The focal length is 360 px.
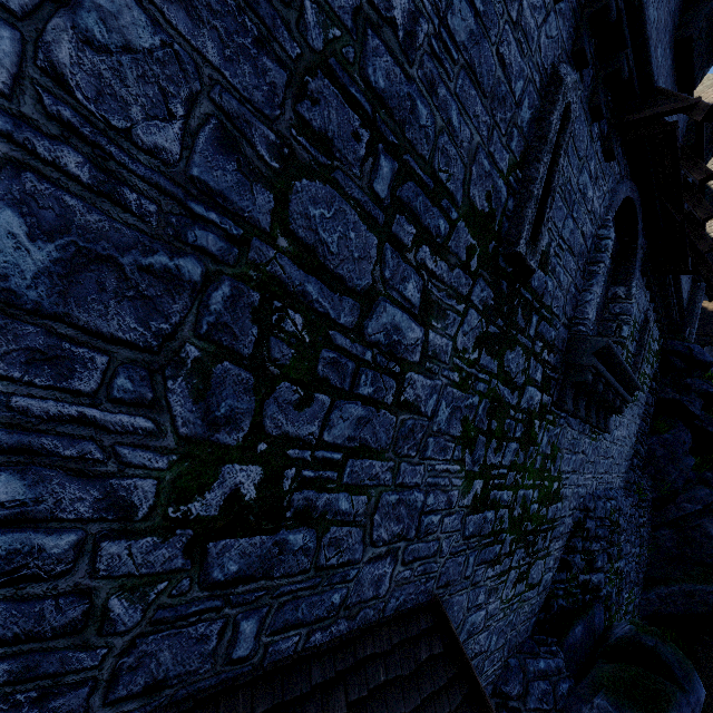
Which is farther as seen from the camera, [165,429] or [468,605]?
[468,605]

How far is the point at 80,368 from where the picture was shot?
168 cm

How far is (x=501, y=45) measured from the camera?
11.9ft

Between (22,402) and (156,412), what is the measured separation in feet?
1.77

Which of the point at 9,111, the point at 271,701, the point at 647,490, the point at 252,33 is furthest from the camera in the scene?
the point at 647,490

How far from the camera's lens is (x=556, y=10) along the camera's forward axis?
4277 millimetres

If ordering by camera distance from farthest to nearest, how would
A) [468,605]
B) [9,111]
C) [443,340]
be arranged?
[468,605], [443,340], [9,111]

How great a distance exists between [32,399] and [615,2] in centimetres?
750

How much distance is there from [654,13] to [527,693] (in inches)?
465

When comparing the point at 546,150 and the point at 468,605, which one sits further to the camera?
the point at 468,605

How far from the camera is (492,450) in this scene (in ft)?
16.1

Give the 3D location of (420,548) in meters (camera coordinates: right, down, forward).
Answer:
(0.72, 2.16, 4.01)

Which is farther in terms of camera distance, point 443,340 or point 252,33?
point 443,340

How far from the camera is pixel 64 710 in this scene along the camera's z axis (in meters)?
1.85

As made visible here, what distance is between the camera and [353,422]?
2.98 metres

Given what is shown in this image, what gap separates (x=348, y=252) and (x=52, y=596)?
2585 millimetres

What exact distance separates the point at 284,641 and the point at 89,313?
2.79 metres

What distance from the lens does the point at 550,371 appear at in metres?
6.02

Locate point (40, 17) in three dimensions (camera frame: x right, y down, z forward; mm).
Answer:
(-1261, -1355, 1424)

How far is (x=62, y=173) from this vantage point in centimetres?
154

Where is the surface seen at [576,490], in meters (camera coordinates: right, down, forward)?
(5.18, 3.16, 8.40)

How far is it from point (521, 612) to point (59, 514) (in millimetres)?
8152

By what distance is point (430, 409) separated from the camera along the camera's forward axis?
3729 mm
